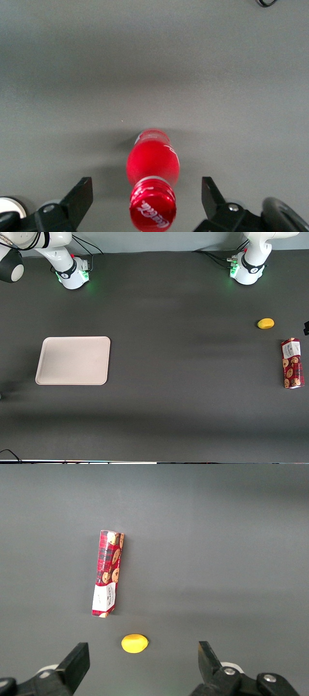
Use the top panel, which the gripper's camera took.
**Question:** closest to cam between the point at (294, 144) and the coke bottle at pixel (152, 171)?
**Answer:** It's the coke bottle at pixel (152, 171).

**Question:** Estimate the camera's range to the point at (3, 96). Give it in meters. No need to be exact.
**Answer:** About 0.27 m from the camera.

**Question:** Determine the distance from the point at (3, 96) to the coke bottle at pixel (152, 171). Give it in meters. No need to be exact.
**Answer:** ~0.27 m

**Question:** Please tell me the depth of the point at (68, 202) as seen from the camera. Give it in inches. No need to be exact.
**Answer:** That's 4 in.

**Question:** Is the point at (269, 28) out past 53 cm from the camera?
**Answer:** nope

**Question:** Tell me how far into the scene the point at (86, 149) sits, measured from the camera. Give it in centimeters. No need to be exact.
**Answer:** 28 cm.

